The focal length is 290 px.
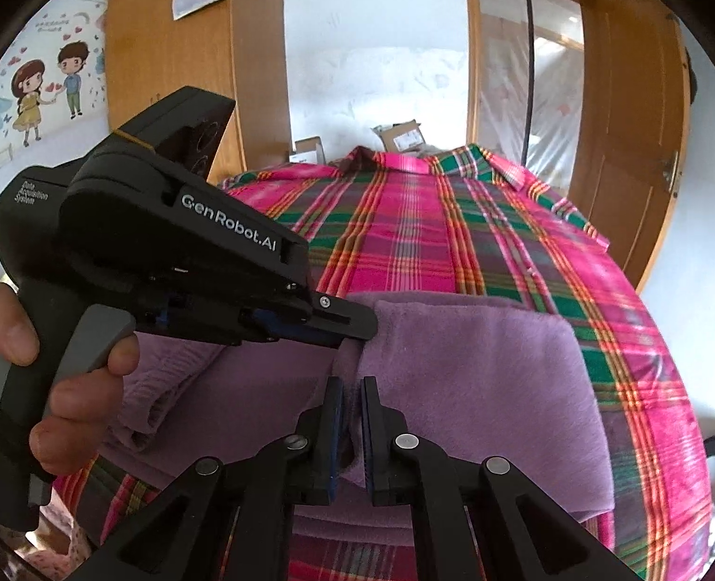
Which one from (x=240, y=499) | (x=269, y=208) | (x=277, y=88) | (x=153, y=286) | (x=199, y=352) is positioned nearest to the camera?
(x=240, y=499)

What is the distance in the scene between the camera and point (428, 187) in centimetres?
52.4

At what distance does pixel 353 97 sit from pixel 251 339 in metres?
1.546

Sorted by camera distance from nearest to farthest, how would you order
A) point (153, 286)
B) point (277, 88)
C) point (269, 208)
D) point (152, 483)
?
point (153, 286) → point (152, 483) → point (269, 208) → point (277, 88)

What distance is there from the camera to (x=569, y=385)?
0.128m

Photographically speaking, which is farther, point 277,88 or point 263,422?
point 277,88

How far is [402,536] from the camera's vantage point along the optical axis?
0.100 metres

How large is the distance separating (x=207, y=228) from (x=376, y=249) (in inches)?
10.37

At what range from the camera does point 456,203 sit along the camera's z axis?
1.471 feet

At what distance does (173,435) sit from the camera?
0.138 metres

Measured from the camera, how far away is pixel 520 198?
504mm

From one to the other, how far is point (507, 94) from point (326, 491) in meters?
1.991

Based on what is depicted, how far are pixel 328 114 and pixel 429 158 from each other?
1069mm

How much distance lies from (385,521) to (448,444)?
4.9 cm

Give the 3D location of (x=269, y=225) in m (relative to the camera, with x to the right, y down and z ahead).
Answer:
(-0.027, -0.020, 0.085)

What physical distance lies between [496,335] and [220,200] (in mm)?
150

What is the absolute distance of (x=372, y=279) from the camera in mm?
277

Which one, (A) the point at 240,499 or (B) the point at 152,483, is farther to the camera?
(B) the point at 152,483

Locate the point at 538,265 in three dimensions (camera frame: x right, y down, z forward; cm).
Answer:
(21.8, -3.4, 30.1)

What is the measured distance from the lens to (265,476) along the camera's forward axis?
0.197 ft

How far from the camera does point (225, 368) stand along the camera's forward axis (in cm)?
18.0

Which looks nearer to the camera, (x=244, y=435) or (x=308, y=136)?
(x=244, y=435)

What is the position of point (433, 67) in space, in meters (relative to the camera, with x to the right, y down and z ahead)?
(0.385, -1.139, 1.116)
